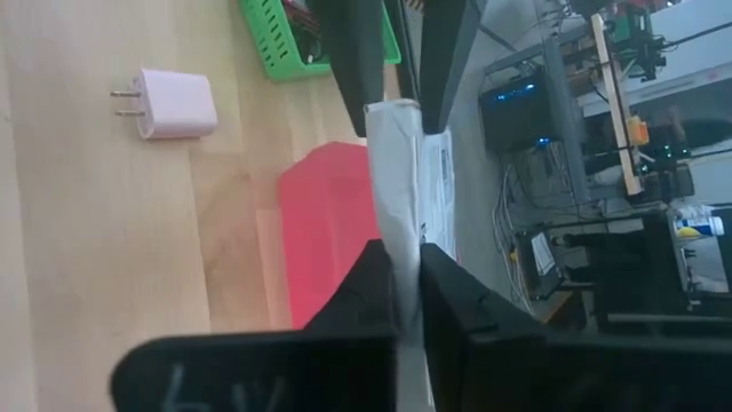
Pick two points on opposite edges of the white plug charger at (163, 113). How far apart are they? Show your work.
Real size ≈ 4.3 cm
Opposite edges: (163, 71), (163, 139)
Size in the image = 139 − 71 = 68 px
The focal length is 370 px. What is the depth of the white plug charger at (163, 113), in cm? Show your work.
Depth = focal length × real size ÷ size in the image = 370 × 4.3 ÷ 68 = 23.4 cm
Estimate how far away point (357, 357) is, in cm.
3.5
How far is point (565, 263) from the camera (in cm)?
336.6
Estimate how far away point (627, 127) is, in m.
2.696
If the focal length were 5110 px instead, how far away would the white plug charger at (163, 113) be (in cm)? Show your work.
Depth = focal length × real size ÷ size in the image = 5110 × 4.3 ÷ 68 = 323.1 cm
